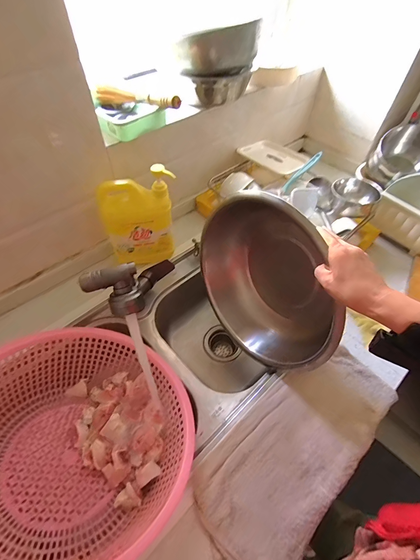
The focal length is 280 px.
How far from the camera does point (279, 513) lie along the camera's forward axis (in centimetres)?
43.9

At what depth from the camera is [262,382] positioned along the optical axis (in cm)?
58.0

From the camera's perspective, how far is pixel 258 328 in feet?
2.065

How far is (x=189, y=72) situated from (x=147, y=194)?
0.963ft

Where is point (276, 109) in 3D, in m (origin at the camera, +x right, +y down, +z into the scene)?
(0.215, -0.548, 0.919)

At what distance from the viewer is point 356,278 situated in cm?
35.5

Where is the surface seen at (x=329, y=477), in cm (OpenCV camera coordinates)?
(19.8, 32.5, 46.7)

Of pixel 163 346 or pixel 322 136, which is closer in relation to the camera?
pixel 163 346

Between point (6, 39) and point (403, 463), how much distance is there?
5.487 ft

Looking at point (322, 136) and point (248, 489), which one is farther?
point (322, 136)

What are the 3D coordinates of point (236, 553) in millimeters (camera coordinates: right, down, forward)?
(38, 395, 410)

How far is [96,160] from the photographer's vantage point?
1.931 feet

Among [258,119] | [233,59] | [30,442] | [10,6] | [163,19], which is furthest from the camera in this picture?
[163,19]

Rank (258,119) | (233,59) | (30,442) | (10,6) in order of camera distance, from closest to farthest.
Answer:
(10,6) → (30,442) → (233,59) → (258,119)

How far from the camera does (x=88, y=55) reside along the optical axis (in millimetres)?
1018

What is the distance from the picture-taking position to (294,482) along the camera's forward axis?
0.467m

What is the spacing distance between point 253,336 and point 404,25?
1.013 meters

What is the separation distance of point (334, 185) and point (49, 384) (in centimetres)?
79.0

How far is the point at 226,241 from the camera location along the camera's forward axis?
0.582 metres

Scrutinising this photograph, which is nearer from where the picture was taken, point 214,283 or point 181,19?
point 214,283

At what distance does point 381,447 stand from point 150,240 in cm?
124.7

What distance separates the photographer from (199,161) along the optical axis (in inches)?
32.02

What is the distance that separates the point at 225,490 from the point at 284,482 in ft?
0.328
